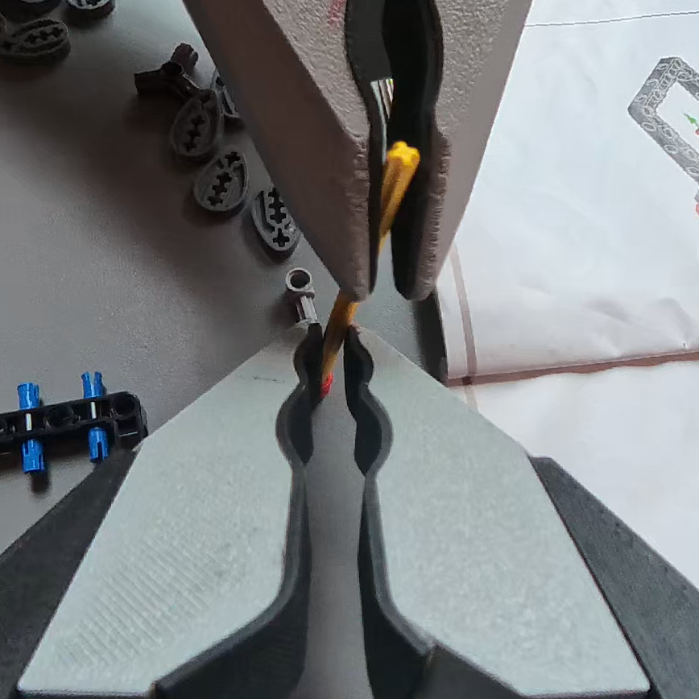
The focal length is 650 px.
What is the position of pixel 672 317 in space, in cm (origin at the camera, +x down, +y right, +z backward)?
(-0.7, 8.7, -17.8)

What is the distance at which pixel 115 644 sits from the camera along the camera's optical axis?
6.6cm

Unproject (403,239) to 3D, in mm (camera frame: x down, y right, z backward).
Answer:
(-17, 9, -109)

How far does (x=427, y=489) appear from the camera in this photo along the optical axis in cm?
8.9

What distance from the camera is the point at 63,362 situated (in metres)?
0.17

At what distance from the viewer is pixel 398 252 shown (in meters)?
0.11

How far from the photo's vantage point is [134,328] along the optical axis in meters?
0.18

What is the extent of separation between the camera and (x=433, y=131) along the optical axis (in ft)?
0.33

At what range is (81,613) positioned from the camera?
0.07 meters

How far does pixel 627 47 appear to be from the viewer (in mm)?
228

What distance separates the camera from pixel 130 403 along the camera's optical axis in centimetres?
16.7
